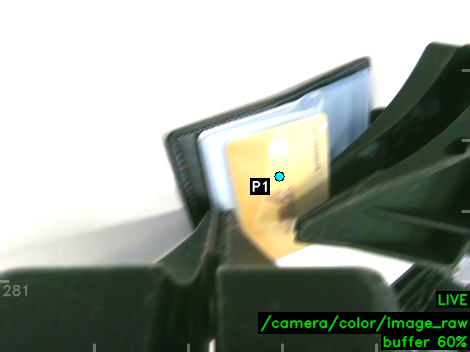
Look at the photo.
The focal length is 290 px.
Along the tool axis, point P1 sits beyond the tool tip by 0.013 meters.
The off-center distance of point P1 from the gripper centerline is 0.028 meters right.
